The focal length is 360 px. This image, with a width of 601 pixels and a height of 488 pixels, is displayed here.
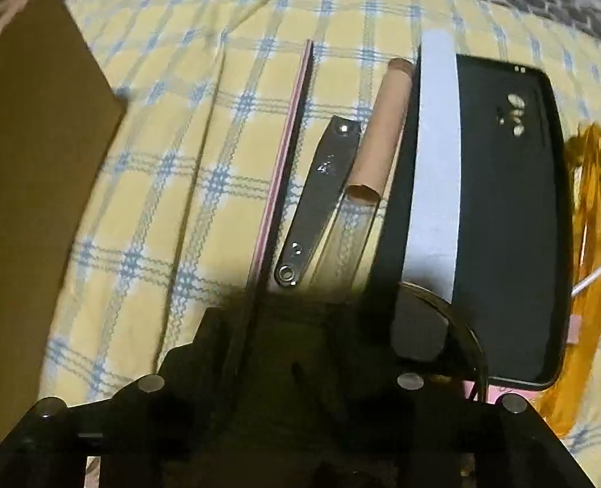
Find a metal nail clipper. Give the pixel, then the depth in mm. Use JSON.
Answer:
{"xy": [320, 197], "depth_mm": 139}

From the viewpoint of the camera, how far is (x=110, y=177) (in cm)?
14.9

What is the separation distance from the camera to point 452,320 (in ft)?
0.357

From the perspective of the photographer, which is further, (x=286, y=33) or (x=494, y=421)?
(x=286, y=33)

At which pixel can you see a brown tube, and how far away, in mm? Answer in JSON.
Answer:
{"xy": [384, 134], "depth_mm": 141}

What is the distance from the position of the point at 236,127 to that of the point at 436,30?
12.9cm

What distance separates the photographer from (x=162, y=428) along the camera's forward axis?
0.067 metres

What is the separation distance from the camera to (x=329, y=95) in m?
0.163

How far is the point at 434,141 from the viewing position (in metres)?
0.137

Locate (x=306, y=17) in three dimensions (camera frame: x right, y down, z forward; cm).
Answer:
(0.6, -13.9, 18.8)

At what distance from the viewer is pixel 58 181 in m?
0.119

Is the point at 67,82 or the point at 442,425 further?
the point at 67,82

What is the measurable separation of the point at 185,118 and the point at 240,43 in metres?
0.063

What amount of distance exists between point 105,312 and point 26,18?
0.387 feet

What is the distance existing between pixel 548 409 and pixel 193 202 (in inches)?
6.50

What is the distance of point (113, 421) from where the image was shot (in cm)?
6.2

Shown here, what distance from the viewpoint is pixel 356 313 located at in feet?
0.392

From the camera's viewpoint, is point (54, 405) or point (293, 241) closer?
point (54, 405)

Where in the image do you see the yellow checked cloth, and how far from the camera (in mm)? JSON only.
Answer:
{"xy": [181, 128], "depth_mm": 156}

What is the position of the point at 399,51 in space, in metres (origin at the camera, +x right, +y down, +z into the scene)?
(0.057, -0.106, 0.173)

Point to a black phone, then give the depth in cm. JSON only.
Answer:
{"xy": [511, 215], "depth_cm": 12.3}
